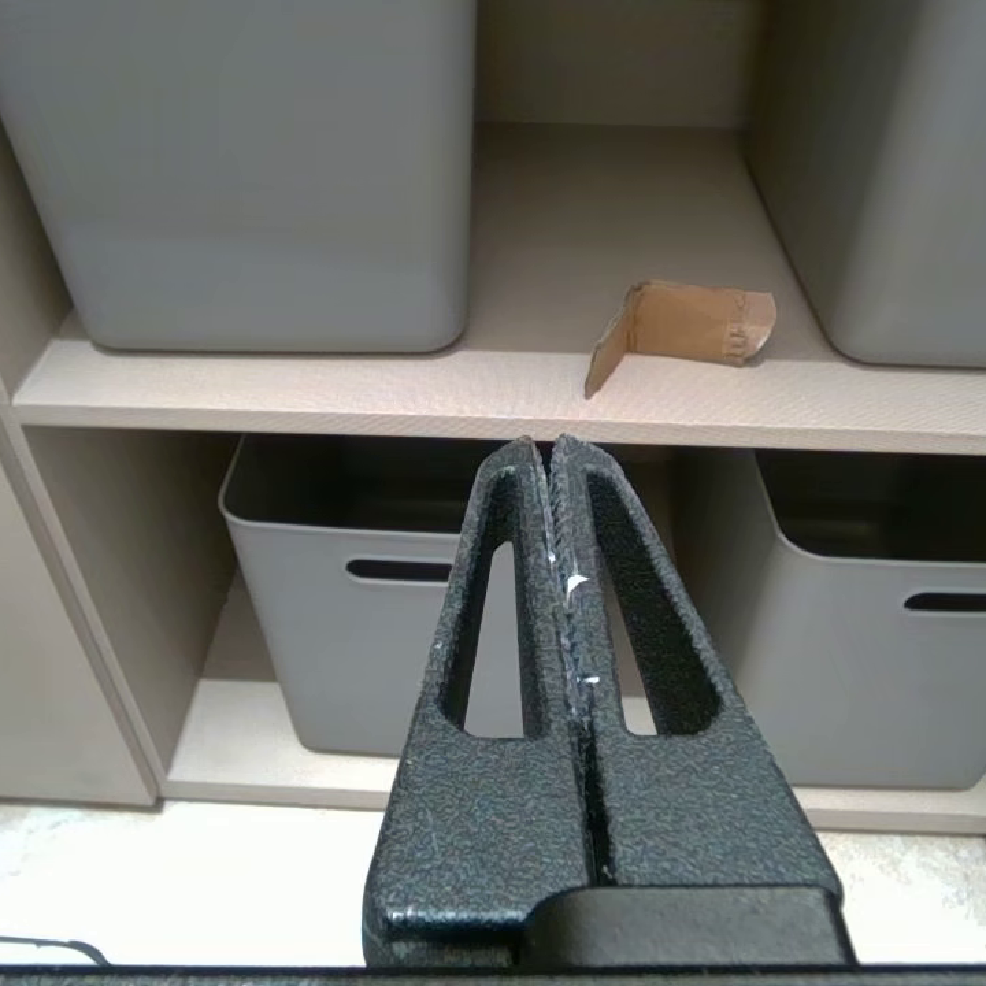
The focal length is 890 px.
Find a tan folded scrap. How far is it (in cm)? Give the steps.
Position in the image: (682, 330)
Edges: (596, 344), (775, 307)
Apparent size = √((775 − 596)² + (344 − 307)²) = 183 px
Actual size ≈ 10.9 cm
Depth = focal length × actual size / apparent size = 890 × 10.9 / 183 = 53.0 cm
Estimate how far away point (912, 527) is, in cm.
91.4
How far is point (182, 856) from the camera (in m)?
0.755
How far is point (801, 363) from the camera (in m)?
0.535
